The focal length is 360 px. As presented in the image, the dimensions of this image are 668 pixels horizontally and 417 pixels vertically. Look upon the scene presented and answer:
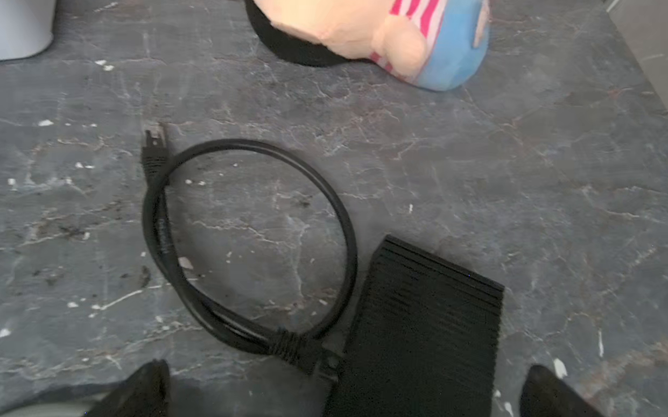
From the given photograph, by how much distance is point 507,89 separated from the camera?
29.4cm

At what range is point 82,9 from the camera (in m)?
0.263

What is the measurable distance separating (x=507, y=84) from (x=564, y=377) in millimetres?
210

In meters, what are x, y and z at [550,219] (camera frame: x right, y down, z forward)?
(0.147, 0.007, 0.242)

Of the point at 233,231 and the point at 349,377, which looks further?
the point at 233,231

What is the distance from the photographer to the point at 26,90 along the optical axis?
0.227 m

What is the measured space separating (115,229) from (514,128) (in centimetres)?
27.6

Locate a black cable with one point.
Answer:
(351,242)

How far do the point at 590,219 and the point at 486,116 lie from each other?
9.9 centimetres

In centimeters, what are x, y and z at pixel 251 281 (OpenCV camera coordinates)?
(-4.3, 3.5, 19.6)

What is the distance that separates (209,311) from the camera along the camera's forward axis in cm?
17.3

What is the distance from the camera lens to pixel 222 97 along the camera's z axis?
246 millimetres

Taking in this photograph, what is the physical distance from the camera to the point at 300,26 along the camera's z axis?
20.7 cm

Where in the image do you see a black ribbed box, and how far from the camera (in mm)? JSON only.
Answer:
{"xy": [409, 382], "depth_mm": 161}

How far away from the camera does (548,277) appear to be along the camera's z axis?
22.2 centimetres

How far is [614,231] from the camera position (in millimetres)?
245

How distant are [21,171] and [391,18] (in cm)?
23.0

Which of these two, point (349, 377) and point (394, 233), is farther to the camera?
point (394, 233)

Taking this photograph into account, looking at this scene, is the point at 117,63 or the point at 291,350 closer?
the point at 291,350
